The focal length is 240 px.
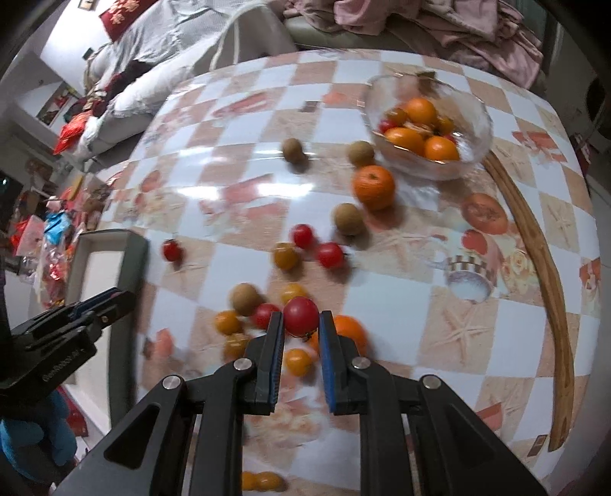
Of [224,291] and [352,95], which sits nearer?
[224,291]

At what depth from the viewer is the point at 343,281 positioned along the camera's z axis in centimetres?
18.2

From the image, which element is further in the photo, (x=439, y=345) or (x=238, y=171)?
(x=238, y=171)

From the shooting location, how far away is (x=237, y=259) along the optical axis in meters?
0.21

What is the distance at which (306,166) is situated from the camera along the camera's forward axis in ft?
0.73

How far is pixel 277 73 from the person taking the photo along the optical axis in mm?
290

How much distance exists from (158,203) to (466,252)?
35.8 centimetres

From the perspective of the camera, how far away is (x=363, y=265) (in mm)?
181

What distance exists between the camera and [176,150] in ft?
0.98

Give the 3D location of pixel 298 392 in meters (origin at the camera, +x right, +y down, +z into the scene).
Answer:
(-0.001, 0.105, 0.166)

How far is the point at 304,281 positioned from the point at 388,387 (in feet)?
0.44

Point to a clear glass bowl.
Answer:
[474,115]

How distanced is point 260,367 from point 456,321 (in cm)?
15.4

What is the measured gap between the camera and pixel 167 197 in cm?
27.1

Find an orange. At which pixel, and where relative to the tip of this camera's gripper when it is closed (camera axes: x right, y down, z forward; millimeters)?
(373,187), offset (55, -92, 36)

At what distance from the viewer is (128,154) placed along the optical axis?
142.5 centimetres

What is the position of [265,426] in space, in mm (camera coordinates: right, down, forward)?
(-29, 141, 163)

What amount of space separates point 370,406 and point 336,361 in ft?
0.08

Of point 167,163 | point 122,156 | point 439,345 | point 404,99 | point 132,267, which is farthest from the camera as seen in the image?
point 122,156
